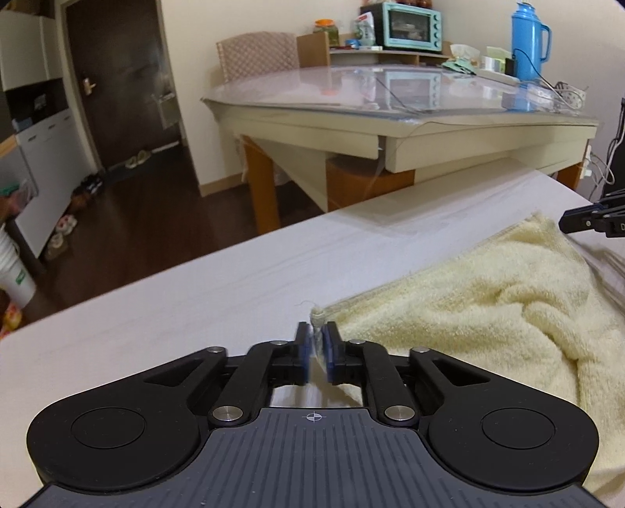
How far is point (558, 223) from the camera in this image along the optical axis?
0.817ft

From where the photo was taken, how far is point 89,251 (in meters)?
1.423

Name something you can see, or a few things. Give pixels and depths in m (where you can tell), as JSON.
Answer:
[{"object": "white table", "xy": [195, 305], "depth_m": 0.216}, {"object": "larger dining table", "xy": [390, 117], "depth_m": 0.258}, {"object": "teal oven", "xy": [413, 25], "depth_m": 1.241}, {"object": "blue thermos", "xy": [527, 42]}, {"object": "pale yellow towel", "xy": [488, 308], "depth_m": 0.170}]

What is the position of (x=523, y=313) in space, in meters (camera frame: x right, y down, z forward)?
(0.144, 0.038, 0.160)

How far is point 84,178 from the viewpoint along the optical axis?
2.090m

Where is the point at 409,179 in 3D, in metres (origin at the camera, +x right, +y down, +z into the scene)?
(0.115, -0.092, 0.326)

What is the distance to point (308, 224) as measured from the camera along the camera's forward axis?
28.6 cm

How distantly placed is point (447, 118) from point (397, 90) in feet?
0.511

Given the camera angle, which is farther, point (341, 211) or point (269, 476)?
point (341, 211)

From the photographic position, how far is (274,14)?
3.861 feet

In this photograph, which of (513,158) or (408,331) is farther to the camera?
(513,158)

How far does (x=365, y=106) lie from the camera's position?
0.931ft

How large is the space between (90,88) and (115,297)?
3.176m

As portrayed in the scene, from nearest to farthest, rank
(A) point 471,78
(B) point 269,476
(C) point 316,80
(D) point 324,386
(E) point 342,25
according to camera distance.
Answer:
(B) point 269,476 → (D) point 324,386 → (C) point 316,80 → (A) point 471,78 → (E) point 342,25

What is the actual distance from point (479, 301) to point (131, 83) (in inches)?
127.35

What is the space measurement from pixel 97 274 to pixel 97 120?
204.7 centimetres

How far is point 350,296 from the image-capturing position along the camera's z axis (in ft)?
0.695

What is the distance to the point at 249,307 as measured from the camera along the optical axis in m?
0.211
